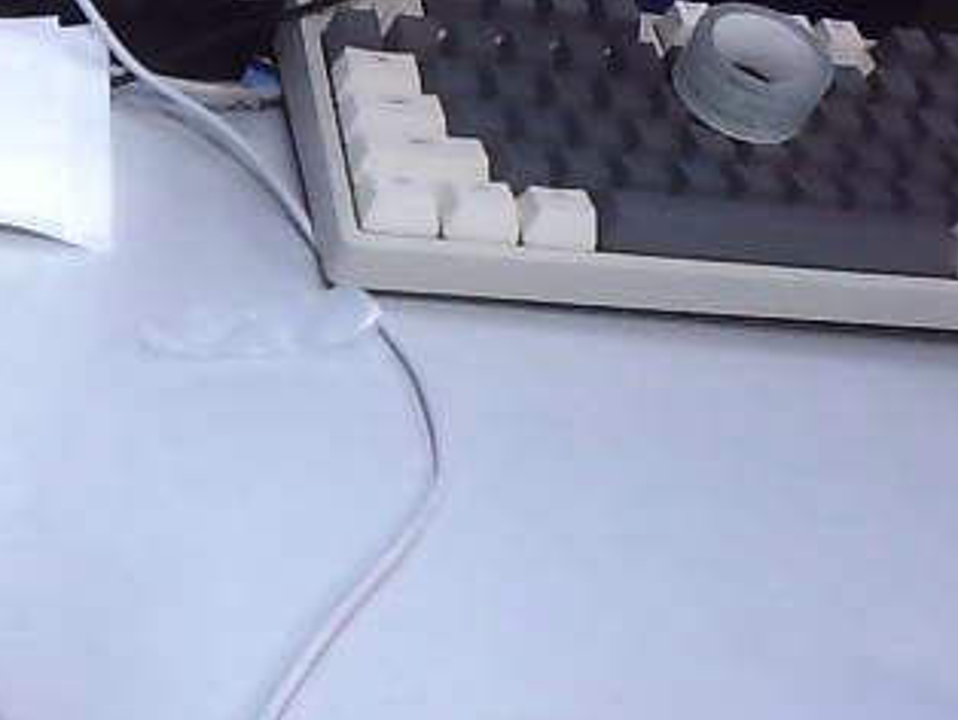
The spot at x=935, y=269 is 3 centimetres above the table.
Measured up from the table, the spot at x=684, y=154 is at 4 centimetres.
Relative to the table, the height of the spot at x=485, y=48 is 4 centimetres.
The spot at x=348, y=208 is 2 centimetres above the table.
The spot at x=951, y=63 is 5 centimetres above the table.
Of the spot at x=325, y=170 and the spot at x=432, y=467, the spot at x=325, y=170 is higher.
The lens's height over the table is 21 centimetres.
